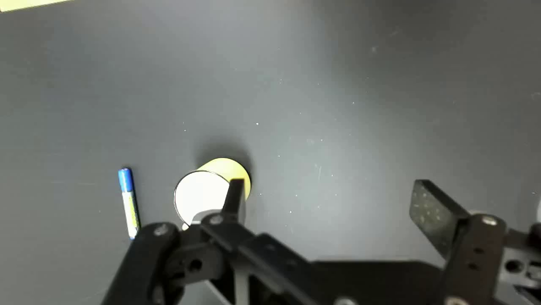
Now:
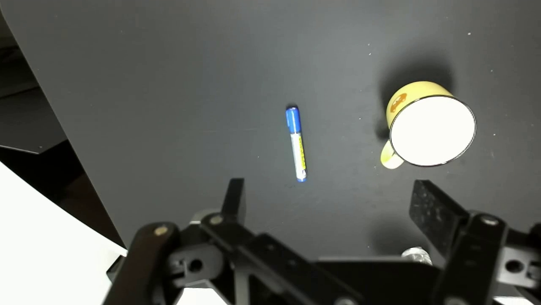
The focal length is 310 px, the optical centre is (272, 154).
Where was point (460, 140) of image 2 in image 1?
hidden
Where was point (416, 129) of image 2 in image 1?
[194, 198]
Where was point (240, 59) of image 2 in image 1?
[82, 121]
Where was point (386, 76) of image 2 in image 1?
[199, 150]
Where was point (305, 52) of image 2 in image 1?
[134, 122]
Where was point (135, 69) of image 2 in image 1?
out of view
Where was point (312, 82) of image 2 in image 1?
[141, 148]
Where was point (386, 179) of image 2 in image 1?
hidden
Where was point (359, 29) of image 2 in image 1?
[175, 109]
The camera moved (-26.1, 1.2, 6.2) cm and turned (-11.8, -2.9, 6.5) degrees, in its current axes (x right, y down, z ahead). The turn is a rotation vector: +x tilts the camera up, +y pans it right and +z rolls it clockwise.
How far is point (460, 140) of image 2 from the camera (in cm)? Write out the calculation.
Same point in image 1: hidden, so can't triangulate
Depth ≈ 38.1 cm
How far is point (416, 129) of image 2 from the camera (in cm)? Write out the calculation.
Same point in image 1: (194, 198)
Lens distortion: small
With the camera's turn undone = (194, 198) rotated by (11.8, 2.9, -6.5) degrees = (213, 141)
Shift in x = 213 − 416 = -203 px
Pixels from centre = 213 − 272 = -59 px
Depth = (focal length × move right − pixels from centre × move ahead) ÷ shift = (310 × (-26.1) − (-59) × 6.2) ÷ (-203) = (-8091 − (-365.8)) ÷ (-203) = -7725.2 ÷ (-203) = 38.1 cm
